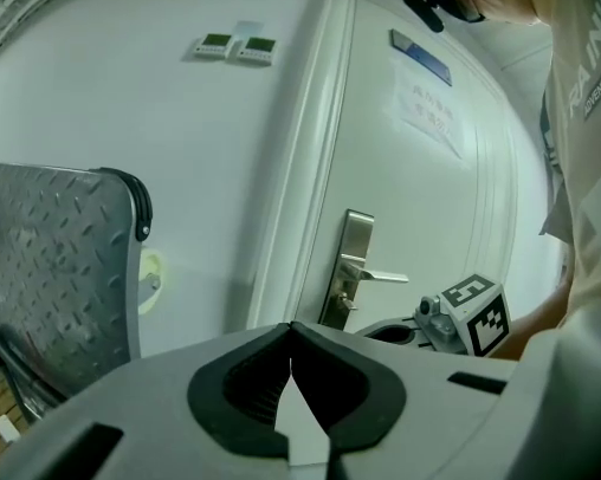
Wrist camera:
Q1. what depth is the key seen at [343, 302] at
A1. 407 mm.

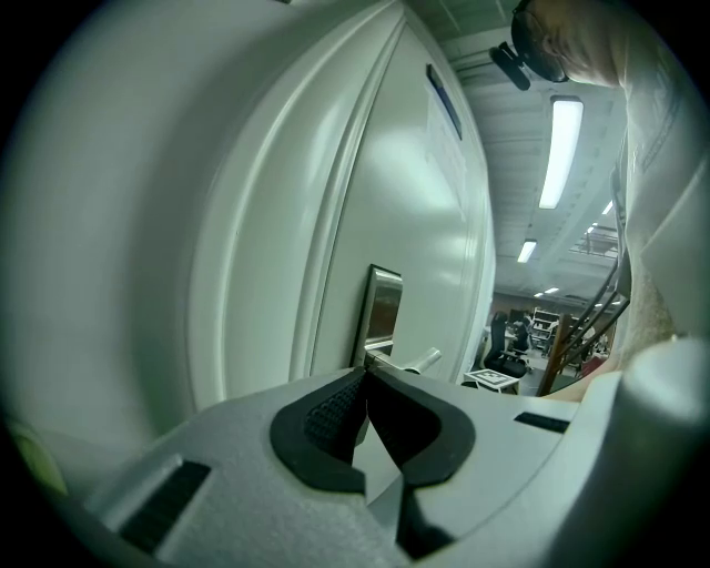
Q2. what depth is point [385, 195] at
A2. 207 mm.

